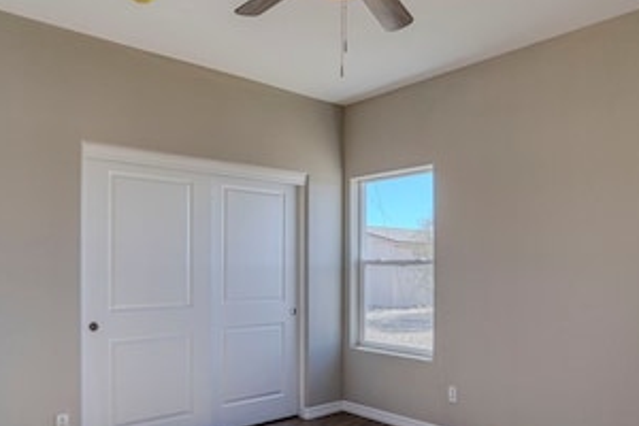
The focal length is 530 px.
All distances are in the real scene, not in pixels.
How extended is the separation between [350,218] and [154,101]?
195 centimetres

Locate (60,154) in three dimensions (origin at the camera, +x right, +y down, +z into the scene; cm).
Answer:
(-159, -34, 337)

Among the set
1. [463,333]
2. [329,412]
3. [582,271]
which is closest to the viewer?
[582,271]

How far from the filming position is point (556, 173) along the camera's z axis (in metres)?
3.40

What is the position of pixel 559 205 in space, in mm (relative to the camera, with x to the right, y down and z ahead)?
(1533, -35, 3371)

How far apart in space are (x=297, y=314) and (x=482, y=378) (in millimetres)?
1650

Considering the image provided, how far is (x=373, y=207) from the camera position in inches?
188

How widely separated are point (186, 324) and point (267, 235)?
1002 mm

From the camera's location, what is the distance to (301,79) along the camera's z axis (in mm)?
4316

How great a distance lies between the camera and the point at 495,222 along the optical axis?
370 centimetres

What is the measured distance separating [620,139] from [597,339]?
1195 millimetres

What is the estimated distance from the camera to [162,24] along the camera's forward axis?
11.1ft

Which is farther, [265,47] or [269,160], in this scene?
[269,160]

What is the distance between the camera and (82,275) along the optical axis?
134 inches

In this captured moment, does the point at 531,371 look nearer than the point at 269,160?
Yes

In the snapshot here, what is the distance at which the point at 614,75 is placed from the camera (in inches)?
125

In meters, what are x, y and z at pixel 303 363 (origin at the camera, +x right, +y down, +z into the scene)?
(-0.13, 1.32, 4.51)

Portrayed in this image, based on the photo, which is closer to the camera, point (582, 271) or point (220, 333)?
point (582, 271)

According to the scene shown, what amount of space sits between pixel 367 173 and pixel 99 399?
2.75 m

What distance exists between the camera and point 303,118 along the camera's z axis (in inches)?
184

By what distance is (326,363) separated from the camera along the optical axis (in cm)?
464

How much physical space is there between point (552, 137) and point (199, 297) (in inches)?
107

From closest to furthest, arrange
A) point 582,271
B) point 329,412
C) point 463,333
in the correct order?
1. point 582,271
2. point 463,333
3. point 329,412
